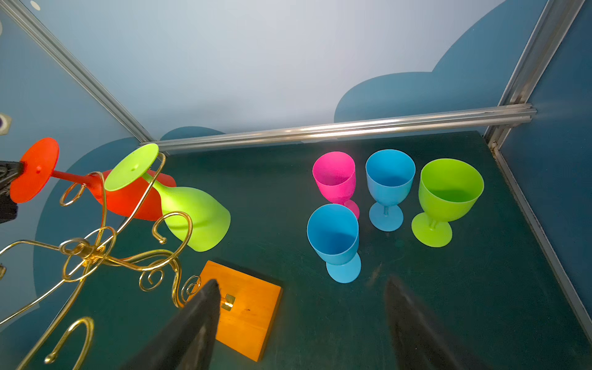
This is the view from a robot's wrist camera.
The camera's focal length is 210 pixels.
Operator: State the distance between the gripper fingertips and the blue goblet at x=389, y=165. In cm, please. Format: JSON
Robot: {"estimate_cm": 37.6}
